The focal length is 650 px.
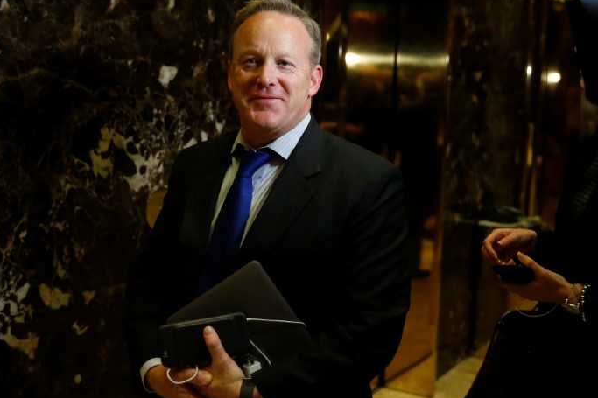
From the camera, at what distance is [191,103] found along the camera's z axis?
2389 mm

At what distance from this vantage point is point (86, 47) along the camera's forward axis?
2.02m

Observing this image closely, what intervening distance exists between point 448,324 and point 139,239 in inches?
90.7

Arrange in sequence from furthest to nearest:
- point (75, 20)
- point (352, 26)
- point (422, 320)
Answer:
point (422, 320)
point (352, 26)
point (75, 20)

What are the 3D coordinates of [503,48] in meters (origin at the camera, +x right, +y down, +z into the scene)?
(1.31, -0.96, 4.16)

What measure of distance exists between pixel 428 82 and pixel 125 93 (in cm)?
194

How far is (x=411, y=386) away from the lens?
143 inches

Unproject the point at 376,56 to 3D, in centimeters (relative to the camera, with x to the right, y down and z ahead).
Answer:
(40, -73, 333)

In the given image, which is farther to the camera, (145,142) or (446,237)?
(446,237)

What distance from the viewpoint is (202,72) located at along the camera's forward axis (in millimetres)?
2404

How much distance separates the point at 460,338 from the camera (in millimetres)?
4119

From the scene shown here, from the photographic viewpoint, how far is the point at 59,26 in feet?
6.39

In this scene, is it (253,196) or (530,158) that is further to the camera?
(530,158)

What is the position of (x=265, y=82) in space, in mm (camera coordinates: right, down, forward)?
(-76, -265, 1484)

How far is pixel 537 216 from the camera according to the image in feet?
14.1

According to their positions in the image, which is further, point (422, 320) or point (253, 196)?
point (422, 320)

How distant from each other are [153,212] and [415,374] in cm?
202

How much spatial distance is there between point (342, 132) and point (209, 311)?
1.90m

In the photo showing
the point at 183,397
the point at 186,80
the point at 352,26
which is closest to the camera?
the point at 183,397

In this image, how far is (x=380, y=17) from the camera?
3.34 meters

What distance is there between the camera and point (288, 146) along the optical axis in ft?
5.09

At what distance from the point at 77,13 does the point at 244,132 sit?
777 mm

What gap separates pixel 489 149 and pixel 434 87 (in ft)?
2.66
